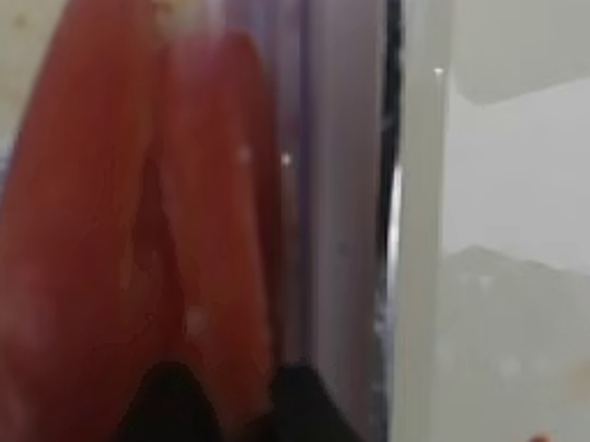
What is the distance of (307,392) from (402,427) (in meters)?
0.070

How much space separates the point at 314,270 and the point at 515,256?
2.9cm

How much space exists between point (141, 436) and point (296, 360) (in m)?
0.075

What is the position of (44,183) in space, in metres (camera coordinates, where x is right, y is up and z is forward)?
(-0.024, 0.004, 0.108)

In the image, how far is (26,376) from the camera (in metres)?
0.105

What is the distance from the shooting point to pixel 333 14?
5.97 inches

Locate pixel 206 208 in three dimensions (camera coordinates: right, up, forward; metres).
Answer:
(-0.009, 0.001, 0.108)

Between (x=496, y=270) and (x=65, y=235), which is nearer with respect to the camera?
(x=65, y=235)

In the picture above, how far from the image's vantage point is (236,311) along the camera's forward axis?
10.6 cm

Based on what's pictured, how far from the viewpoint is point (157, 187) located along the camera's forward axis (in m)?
0.113

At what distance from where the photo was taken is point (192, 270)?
4.23 inches

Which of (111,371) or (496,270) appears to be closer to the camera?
(111,371)

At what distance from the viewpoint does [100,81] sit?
11.3 centimetres

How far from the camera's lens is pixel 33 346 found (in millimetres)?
105

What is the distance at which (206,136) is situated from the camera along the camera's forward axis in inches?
4.37

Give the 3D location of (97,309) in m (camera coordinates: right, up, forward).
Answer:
(-0.019, -0.008, 0.106)

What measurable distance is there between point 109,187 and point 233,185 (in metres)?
0.012

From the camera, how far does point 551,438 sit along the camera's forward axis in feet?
0.579

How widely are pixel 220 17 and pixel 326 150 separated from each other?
0.024 meters
